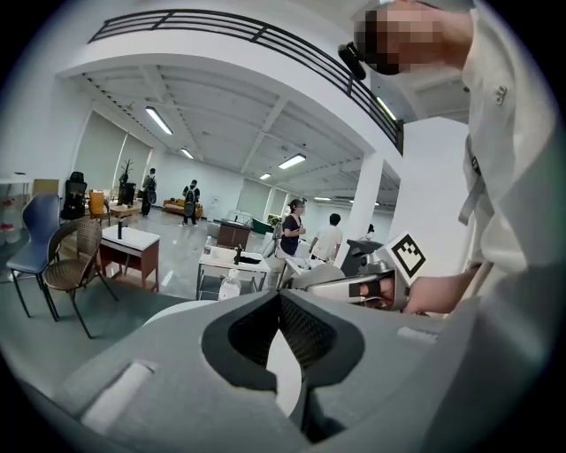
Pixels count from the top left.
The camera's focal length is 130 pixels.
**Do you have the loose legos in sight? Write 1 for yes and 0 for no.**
0

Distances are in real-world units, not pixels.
**Distance of the spot at x=351, y=159 relative to the spot at x=311, y=223? Round it.**
Around 2.8 m.

**At which pixel can you see a bottle, and how far away, in metres?**
x=230, y=285, 0.4 m

